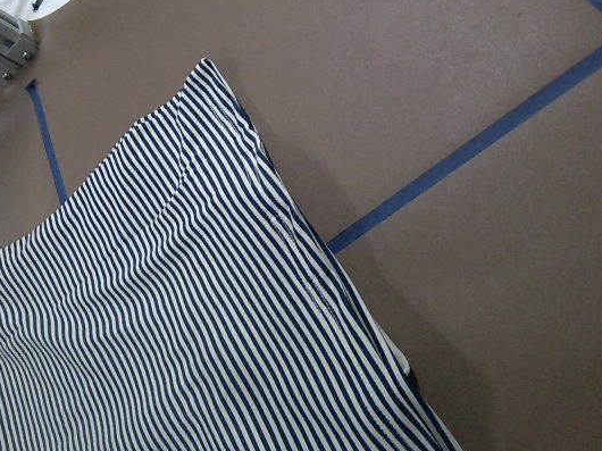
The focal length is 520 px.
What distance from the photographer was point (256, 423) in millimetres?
316

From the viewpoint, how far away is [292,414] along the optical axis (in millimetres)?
306

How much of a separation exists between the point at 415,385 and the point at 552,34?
208 millimetres

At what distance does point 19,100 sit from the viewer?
1.786 ft

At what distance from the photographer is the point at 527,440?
0.251m

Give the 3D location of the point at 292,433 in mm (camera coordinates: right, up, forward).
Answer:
(-5, -120, 302)

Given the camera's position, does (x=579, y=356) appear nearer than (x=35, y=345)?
Yes

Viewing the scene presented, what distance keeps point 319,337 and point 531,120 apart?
6.66 inches

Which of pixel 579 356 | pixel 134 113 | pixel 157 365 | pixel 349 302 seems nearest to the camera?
pixel 579 356

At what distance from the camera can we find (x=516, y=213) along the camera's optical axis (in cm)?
28.0

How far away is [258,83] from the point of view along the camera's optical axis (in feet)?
1.286

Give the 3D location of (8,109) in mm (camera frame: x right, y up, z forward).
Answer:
(-309, 123, 551)

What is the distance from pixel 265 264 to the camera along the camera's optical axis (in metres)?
0.340

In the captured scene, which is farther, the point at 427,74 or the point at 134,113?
the point at 134,113

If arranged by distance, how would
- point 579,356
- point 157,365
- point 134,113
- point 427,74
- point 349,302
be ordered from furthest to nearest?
point 134,113, point 157,365, point 427,74, point 349,302, point 579,356

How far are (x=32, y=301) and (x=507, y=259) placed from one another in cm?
38.4

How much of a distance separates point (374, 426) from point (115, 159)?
0.970 feet

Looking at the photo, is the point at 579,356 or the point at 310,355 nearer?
the point at 579,356

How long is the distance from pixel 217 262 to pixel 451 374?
170 mm

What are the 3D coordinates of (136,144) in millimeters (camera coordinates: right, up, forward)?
(-134, 66, 426)

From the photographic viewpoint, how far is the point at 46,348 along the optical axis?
0.422 m

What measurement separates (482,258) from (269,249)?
13.1 centimetres

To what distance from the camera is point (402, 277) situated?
301 mm
